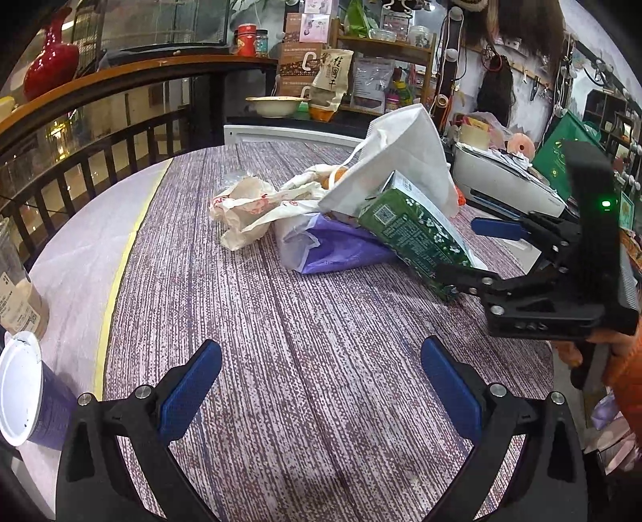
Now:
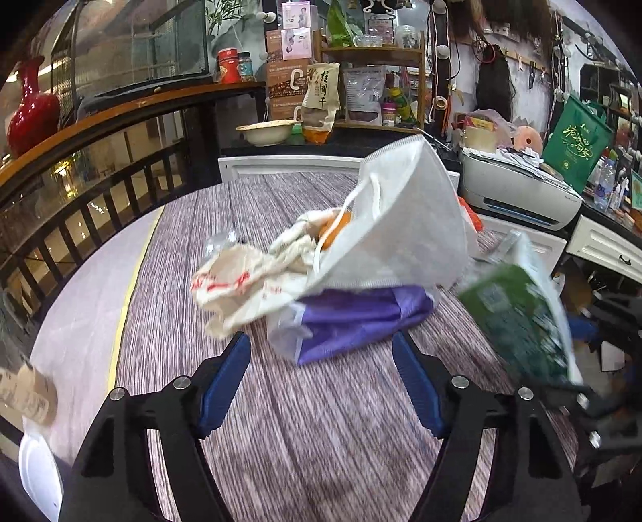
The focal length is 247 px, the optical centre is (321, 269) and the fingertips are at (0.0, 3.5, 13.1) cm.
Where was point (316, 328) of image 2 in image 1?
[323, 240]
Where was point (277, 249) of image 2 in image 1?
[288, 188]
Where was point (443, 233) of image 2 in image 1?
[428, 175]
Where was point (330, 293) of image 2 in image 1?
[336, 216]
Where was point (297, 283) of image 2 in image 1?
[311, 202]
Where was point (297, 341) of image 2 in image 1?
[305, 250]
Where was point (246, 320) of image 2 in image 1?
[266, 223]
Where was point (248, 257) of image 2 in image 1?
[266, 186]
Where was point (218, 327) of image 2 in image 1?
[233, 237]
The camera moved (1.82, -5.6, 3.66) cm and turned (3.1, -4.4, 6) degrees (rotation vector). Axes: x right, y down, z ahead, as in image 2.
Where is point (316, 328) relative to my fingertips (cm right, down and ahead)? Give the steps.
Same point in image 1: (323, 240)
Lens distortion: small
Corrected for the turn = (323, 240) rotated by (-3.1, 4.4, -6) degrees = (340, 252)
Parallax in y = 252 − 328 = -76 px
Pixels from centre = 252 − 269 = -17 px
Depth = (focal length × move down − pixels from centre × move ahead) ÷ parallax = (247 × (-5.6) − (-17) × 3.66) ÷ (-76) = (-1383.2 − (-62.22)) ÷ (-76) = -1320.98 ÷ (-76) = 17.4 cm
Right of the camera = (x − centre x) × depth ÷ focal length = (316 − 321) × 17.4 ÷ 247 = -0.4 cm
Down from the camera = (y − centre y) × depth ÷ focal length = (328 − 269) × 17.4 ÷ 247 = 4.2 cm
From the fingertips = (right, down, depth) − fingertips = (-0.4, 4.2, 17.4) − (0.0, 3.5, 13.1) = (-0.4, 0.7, 4.3) cm
Between the fingers? no
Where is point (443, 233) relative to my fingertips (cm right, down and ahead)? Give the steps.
Same point in image 1: (428, 175)
Lens distortion: too large to triangulate
Estimated depth ≈ 13.7 cm
Right of the camera ≈ 7.4 cm
Down from the camera ≈ -2.3 cm
From the fingertips = (right, down, depth) − fingertips = (7.4, -2.3, 13.7) − (0.0, 3.5, 13.1) = (7.4, -5.8, 0.6) cm
Between the fingers? no
